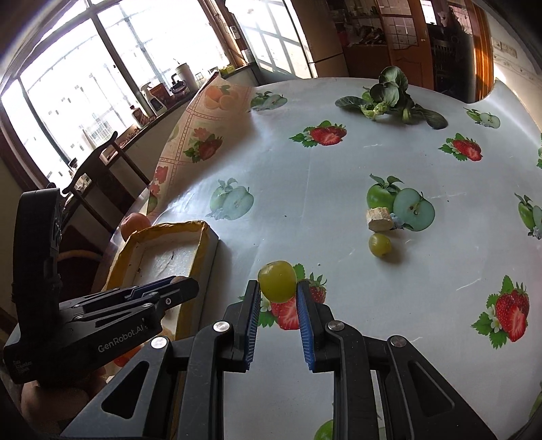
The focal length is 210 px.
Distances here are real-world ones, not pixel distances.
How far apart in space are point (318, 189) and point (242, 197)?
4.83 inches

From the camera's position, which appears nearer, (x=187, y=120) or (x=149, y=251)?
(x=149, y=251)

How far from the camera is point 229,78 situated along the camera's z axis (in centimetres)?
127.0

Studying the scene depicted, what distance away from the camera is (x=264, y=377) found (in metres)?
0.17

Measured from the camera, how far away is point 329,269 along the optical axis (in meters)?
0.22

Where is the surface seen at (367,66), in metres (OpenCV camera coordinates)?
(0.827, -1.516, 1.307)

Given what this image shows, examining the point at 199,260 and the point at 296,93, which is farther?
the point at 296,93

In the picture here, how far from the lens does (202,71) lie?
1.11 m

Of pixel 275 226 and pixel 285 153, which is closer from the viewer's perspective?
pixel 275 226

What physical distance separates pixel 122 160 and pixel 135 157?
101mm

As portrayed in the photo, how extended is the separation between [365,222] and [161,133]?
4.450 feet

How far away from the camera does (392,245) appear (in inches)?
8.15

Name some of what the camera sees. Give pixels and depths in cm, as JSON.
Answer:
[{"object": "pale chunk", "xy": [379, 219], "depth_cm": 20.1}]

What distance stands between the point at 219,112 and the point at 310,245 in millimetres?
399

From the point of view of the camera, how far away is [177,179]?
1.376 ft

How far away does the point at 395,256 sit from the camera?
199mm

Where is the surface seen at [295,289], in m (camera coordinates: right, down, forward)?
(0.011, 0.033, 0.116)

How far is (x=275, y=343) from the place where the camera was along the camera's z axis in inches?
7.42
